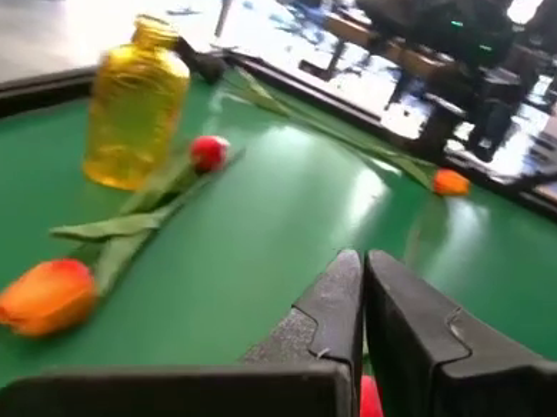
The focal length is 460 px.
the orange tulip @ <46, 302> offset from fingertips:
144 mm to the left / 72 mm down / 96 mm forward
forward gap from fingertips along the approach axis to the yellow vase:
245 mm
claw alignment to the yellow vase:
141 mm to the left / 13 mm up
